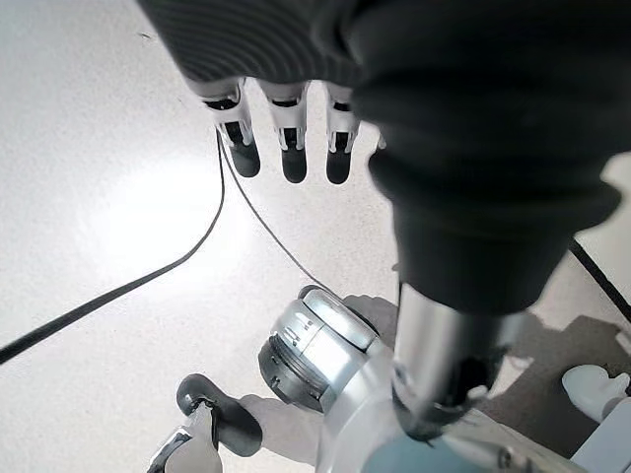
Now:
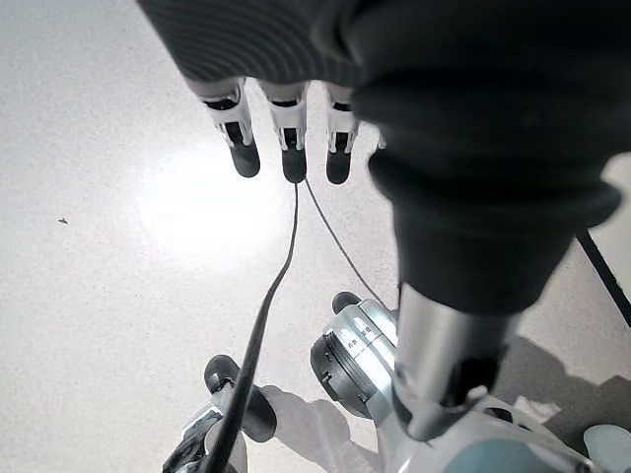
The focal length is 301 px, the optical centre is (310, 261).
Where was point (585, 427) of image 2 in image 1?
[562, 371]
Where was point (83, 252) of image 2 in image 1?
[20, 296]
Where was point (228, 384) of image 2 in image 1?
[202, 403]
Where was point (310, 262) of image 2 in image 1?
[267, 262]
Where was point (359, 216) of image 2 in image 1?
[309, 206]
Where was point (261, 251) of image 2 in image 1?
[215, 260]
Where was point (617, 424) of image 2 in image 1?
[591, 363]
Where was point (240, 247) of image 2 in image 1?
[191, 260]
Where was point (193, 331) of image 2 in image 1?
[157, 357]
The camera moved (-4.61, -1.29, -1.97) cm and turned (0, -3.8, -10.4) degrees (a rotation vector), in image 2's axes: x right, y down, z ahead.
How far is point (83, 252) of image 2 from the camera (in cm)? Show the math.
Match in image 1: (20, 296)
Lens distortion: too large to triangulate
Depth by eye ≈ 68.8 cm
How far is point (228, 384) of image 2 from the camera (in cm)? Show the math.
Match in image 1: (202, 403)
Lens distortion: small
Without the rotation = (202, 403) rotated by (0, 3.8, 10.4) degrees = (201, 380)
Disparity in x = 201 - 228 = -27 px
Pixels from centre = 201 - 310 = -109 px
Depth = (focal length × move right - pixels from centre × move ahead) / disparity = (301 × (-4.61) - (-109) × (-1.97)) / (-27) = (-1387.61 - 214.73) / (-27) = -1602.34 / (-27) = 59.3 cm
